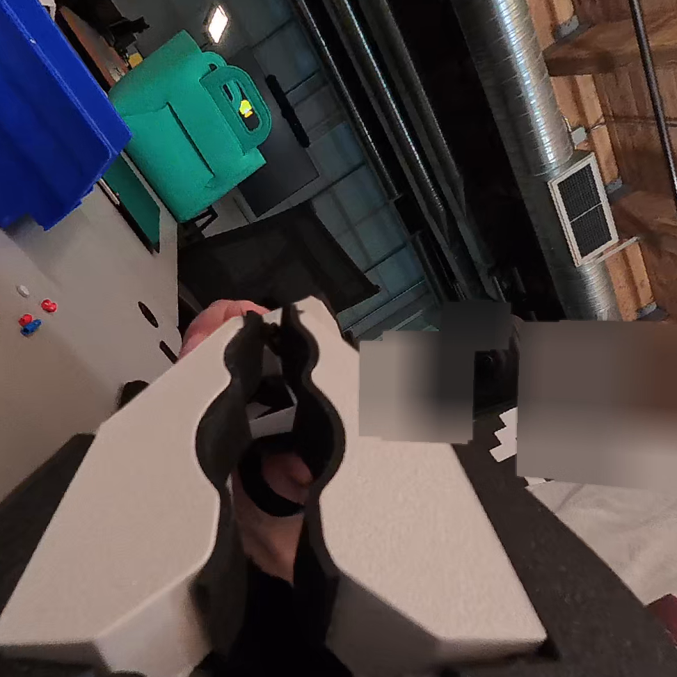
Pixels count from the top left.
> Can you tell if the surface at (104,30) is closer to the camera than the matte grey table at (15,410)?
no
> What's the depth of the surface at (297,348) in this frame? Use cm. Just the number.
12.7
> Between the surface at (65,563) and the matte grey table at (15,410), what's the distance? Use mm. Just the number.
249
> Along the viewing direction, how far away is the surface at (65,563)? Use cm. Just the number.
6.7
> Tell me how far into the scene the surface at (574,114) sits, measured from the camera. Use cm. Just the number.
460.6
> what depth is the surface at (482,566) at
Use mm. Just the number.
73
